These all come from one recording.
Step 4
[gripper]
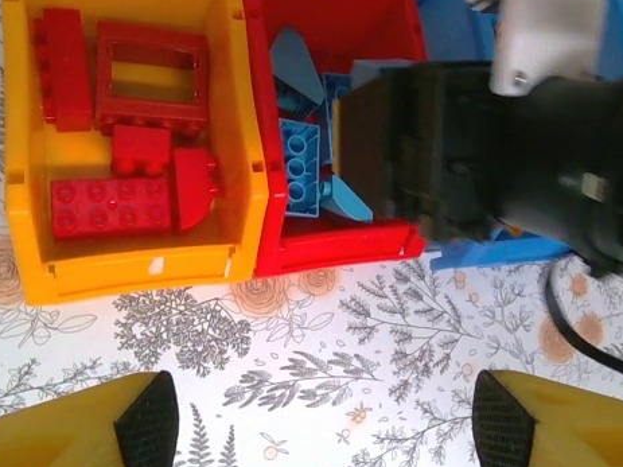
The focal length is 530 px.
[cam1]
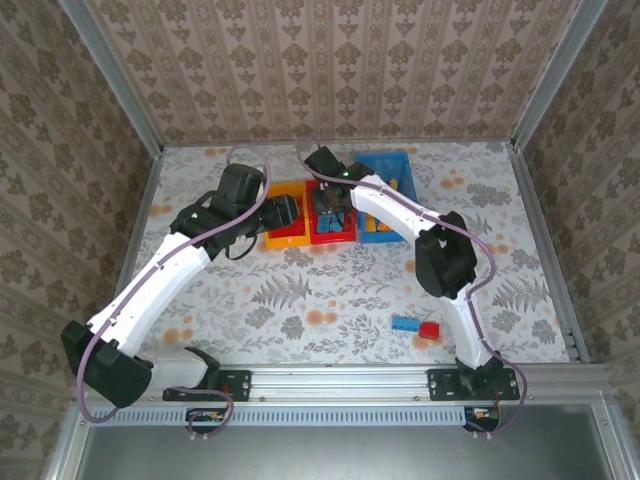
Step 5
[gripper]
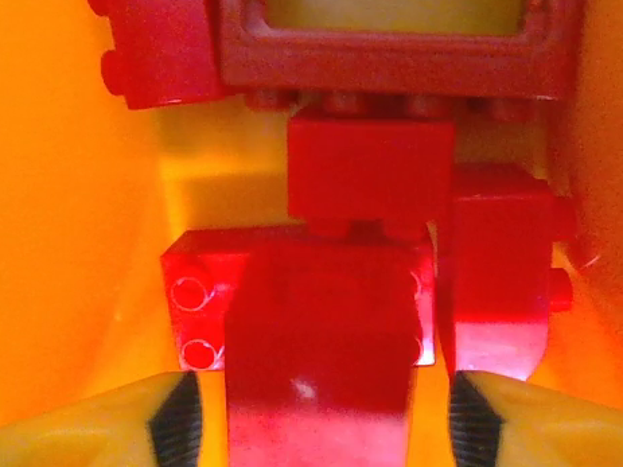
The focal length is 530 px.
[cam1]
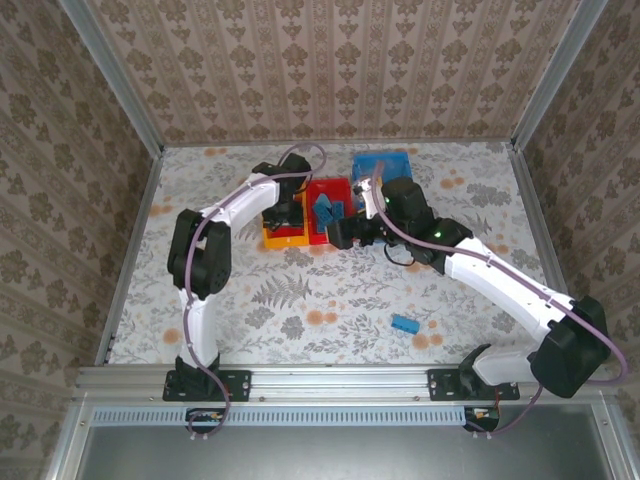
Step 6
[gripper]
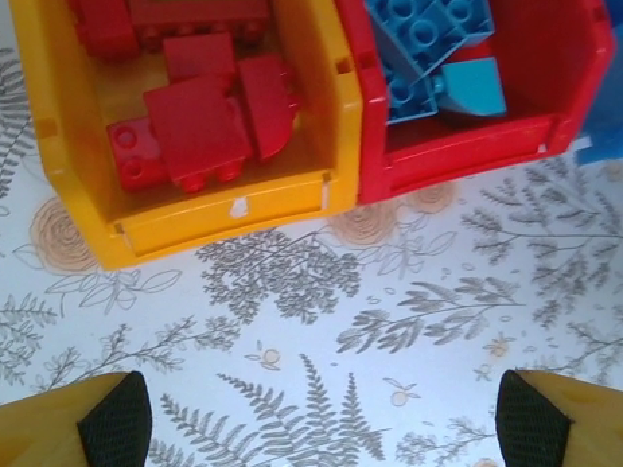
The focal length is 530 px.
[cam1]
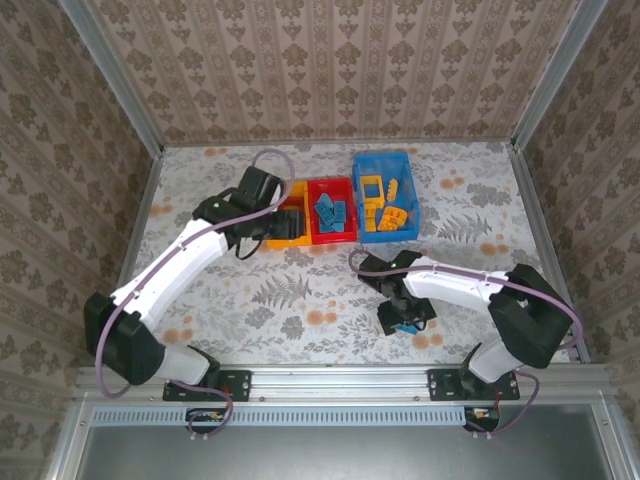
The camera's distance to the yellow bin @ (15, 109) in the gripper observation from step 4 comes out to 23.3 centimetres.
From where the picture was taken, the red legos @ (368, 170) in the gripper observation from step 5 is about 10.2 centimetres away.
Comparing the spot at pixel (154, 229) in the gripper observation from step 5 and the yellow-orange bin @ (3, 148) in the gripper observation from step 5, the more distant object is the spot at pixel (154, 229) in the gripper observation from step 5.
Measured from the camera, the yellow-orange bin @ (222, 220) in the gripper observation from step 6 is 23.6 centimetres away.
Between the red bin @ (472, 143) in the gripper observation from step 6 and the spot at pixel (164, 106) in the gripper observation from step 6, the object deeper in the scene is the red bin @ (472, 143) in the gripper observation from step 6.
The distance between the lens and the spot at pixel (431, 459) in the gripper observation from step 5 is 12.2 centimetres.
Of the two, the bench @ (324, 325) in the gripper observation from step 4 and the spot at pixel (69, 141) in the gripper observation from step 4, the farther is the bench @ (324, 325) in the gripper observation from step 4.
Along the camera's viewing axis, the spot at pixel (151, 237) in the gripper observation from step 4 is 30.7 centimetres out.
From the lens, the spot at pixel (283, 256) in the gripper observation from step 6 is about 27.7 centimetres away.
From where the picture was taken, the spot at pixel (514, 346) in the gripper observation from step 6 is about 29.9 centimetres away.
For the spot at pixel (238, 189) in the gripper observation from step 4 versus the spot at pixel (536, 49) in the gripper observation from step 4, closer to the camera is the spot at pixel (536, 49) in the gripper observation from step 4.
